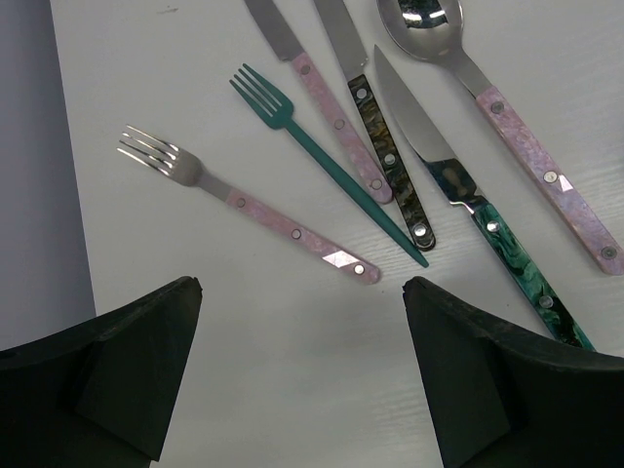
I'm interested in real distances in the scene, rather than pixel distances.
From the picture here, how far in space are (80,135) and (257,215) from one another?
0.20 m

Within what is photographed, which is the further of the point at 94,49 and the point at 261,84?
the point at 94,49

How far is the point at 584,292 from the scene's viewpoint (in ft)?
0.63

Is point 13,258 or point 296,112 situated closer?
point 296,112

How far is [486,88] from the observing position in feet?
0.69

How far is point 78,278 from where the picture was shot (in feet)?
1.06

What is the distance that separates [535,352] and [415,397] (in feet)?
0.54

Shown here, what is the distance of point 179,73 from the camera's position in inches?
11.57

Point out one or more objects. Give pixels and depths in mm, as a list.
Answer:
- pink-handled knife (327, 102): 242 mm
- green-handled knife (492, 229): 204 mm
- pink-handled fork (255, 212): 255 mm
- teal fork (327, 167): 240 mm
- pink-handled spoon (522, 145): 201 mm
- black-handled knife (387, 155): 225 mm

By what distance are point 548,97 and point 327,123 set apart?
126 mm

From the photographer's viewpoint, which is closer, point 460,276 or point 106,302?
point 460,276

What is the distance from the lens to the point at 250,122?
10.58 inches

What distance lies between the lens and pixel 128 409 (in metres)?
0.09

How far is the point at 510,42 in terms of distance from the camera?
210 millimetres

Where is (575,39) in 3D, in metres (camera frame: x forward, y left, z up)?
(0.199, -0.138, 0.106)

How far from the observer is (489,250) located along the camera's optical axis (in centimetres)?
20.9

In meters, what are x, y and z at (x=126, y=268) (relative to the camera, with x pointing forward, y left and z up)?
(0.303, 0.151, -0.023)

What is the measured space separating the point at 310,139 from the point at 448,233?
0.10 metres
